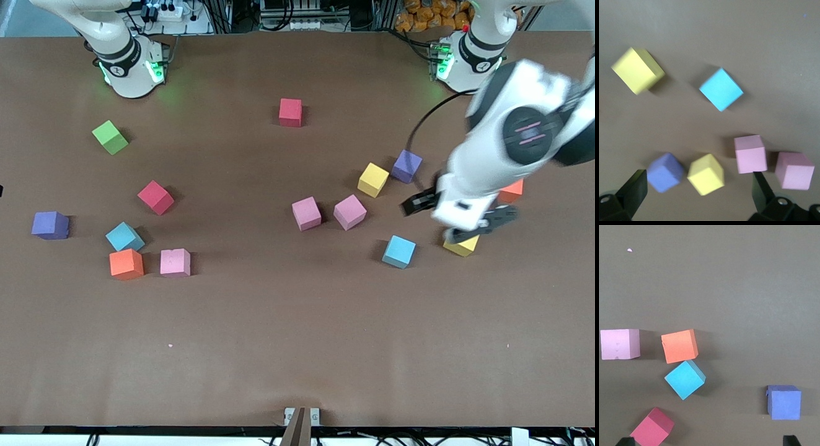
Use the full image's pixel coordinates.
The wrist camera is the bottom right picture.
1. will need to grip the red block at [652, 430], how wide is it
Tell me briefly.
Probably around 3.2 in.
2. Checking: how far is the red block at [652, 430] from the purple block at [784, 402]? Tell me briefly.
Looks like 11.1 in.
